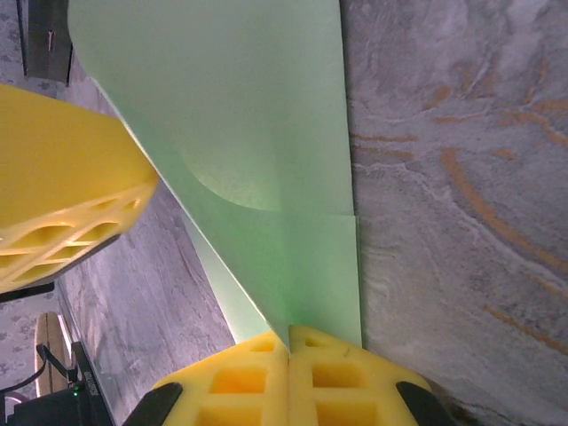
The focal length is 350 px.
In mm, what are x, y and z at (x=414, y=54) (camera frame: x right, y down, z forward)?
(26, -32, 70)

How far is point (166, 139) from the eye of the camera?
0.09 metres

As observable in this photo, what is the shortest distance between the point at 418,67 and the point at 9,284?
12.0cm

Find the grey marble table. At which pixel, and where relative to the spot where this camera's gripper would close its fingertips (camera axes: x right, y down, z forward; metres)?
(444, 177), offset (0.030, -0.042, -0.027)

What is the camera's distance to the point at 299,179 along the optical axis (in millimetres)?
94

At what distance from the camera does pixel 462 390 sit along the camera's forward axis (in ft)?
0.21

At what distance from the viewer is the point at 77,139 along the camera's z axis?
0.253 ft

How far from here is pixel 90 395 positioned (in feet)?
1.13

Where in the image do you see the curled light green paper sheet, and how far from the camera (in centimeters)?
(240, 116), 9.9 centimeters

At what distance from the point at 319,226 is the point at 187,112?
0.05 metres

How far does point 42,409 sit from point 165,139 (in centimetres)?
37.1

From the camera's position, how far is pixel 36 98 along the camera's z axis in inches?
2.89

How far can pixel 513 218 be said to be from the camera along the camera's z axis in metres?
0.06

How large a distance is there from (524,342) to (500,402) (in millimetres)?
12

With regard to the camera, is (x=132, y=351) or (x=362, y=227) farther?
(x=132, y=351)

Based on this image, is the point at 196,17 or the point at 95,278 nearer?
the point at 196,17

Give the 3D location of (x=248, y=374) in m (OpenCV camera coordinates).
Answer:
(-0.008, 0.033, 0.072)

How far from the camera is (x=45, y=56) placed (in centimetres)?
38.1

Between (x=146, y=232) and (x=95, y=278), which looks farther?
(x=95, y=278)
